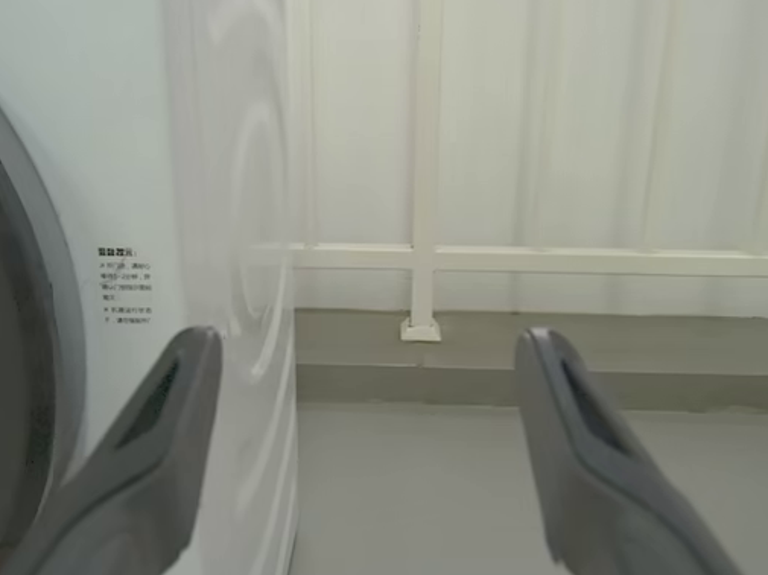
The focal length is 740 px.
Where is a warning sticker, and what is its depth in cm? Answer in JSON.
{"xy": [125, 277], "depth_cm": 42.0}
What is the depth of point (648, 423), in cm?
119.6
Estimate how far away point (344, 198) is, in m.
1.304
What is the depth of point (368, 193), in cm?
129.6
